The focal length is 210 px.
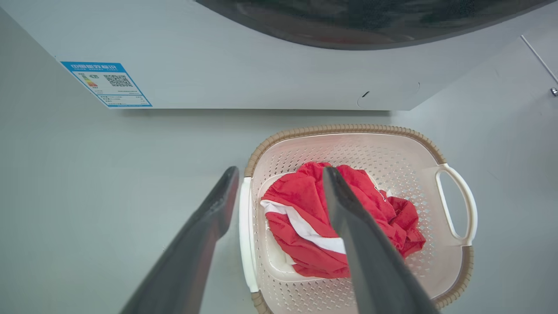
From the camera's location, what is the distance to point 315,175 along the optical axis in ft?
1.114

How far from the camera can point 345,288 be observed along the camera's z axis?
29.4cm

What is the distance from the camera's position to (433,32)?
22.1 centimetres

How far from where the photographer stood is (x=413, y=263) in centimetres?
30.9

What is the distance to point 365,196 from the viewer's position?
301 mm

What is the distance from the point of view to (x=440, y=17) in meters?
0.199

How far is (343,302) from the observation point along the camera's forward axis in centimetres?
27.1

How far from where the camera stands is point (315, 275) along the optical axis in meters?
0.304

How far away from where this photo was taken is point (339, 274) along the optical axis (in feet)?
0.946
